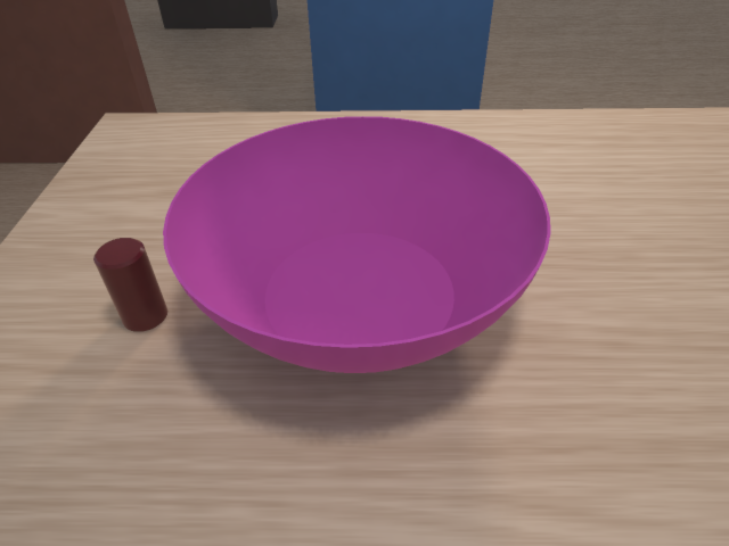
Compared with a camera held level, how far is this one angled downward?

around 42 degrees

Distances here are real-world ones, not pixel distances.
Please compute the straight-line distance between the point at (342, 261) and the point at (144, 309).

around 4 inches

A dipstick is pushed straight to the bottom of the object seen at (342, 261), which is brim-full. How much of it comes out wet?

around 2 inches

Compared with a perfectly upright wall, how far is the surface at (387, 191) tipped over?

around 38 degrees

